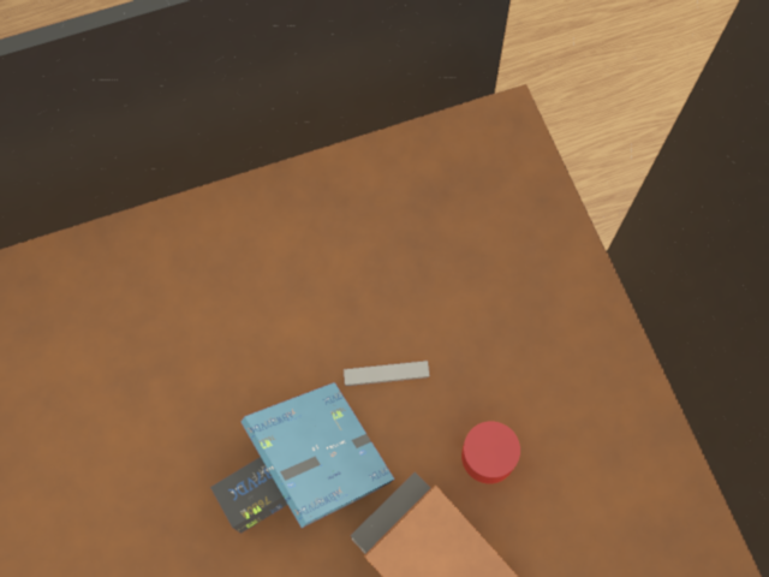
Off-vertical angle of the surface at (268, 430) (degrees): 56
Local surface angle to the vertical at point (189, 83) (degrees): 0
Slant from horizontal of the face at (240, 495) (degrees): 0
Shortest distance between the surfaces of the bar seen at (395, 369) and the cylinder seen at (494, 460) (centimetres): 7.9
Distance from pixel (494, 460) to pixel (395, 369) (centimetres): 15.2
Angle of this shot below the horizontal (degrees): 69
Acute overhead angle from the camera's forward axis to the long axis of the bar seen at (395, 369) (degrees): 87
